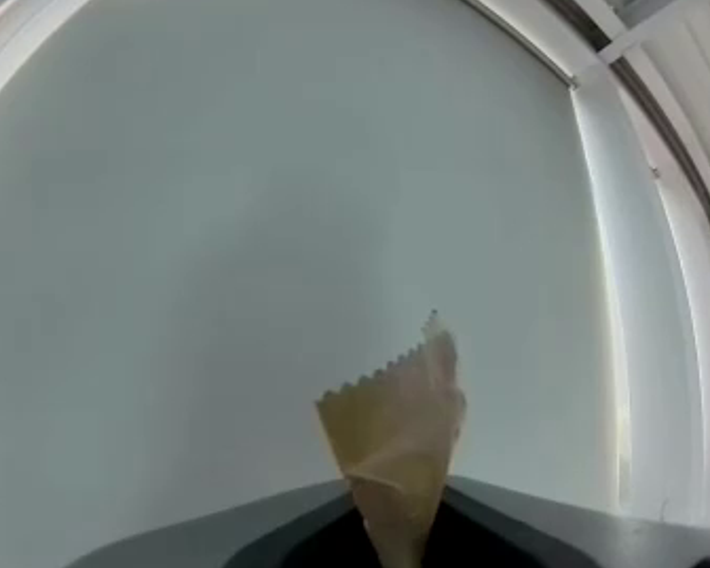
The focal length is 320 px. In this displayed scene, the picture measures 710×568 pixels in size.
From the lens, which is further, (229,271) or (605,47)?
(605,47)

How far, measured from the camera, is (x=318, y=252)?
0.465m

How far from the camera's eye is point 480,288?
59.5 cm

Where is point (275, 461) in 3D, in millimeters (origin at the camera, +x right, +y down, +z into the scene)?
(-101, 210, 350)

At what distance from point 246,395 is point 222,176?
0.296m

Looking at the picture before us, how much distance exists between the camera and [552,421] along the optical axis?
23.03 inches

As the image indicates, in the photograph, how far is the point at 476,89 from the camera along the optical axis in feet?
2.756

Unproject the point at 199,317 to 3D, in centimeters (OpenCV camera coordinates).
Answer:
(-18.6, 3.7, 36.9)

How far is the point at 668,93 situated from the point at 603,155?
0.995 meters

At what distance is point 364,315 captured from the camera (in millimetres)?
465

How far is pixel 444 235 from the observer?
592 millimetres

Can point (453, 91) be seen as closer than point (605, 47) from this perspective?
Yes

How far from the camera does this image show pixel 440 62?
80.0 cm

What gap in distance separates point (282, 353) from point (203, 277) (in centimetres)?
13.5

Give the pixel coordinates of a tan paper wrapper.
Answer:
[398, 440]

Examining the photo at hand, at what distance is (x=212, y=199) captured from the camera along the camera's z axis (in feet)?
1.378

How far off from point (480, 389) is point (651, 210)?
1048mm

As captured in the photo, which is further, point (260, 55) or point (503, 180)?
point (503, 180)
